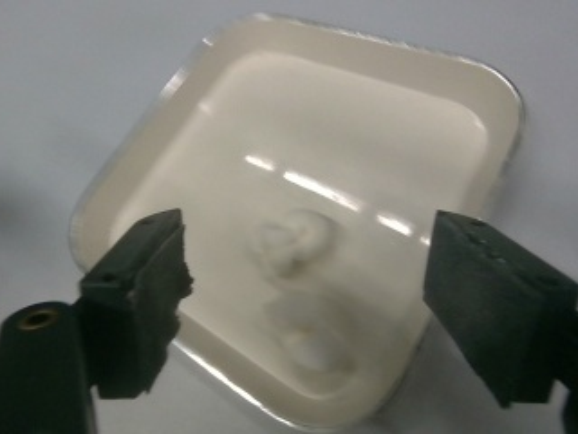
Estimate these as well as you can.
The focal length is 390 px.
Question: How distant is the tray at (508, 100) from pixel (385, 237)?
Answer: roughly 7.0 centimetres

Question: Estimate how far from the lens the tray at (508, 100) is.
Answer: Close to 15.4 centimetres.

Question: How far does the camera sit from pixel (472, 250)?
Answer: Somewhere near 8.4 centimetres.

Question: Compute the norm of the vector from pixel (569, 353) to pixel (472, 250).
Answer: 2.4 centimetres or so.

